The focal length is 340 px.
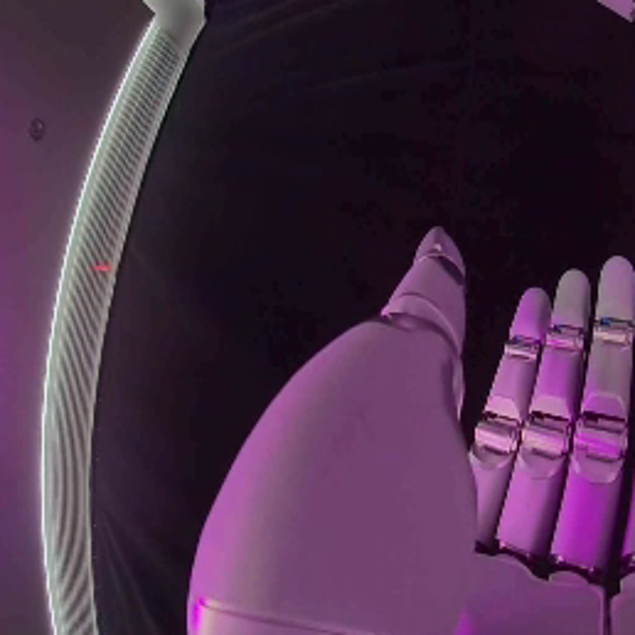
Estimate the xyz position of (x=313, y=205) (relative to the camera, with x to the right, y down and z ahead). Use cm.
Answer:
(-1.5, -21.4, 80.6)

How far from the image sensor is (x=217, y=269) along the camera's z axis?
939 millimetres

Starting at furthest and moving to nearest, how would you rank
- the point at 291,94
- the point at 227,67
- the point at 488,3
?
the point at 227,67 > the point at 291,94 > the point at 488,3

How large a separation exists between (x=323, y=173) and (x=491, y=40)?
1.636 ft

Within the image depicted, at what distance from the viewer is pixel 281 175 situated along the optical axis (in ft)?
2.886

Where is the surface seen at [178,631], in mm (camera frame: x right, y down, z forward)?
(-497, 740, 852)

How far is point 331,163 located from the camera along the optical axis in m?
0.806

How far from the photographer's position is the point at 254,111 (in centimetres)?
99.7

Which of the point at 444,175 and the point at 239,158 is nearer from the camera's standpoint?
the point at 444,175

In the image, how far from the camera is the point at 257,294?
0.848 m

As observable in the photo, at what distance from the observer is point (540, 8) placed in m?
0.611

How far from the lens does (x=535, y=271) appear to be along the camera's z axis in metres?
0.520

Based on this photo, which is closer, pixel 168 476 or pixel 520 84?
pixel 520 84

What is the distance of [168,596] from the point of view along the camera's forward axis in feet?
2.952

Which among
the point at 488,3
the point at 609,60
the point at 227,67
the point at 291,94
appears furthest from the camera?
the point at 227,67

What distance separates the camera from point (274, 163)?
904 millimetres

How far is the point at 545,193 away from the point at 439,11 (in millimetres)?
549

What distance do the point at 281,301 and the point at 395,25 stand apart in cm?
67.9

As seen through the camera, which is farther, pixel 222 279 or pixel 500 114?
pixel 222 279

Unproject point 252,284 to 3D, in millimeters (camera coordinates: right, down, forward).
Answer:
(-166, -67, 862)

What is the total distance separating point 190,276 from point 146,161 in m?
0.569

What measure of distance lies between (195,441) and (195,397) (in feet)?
0.311

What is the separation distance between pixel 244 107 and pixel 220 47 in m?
0.399
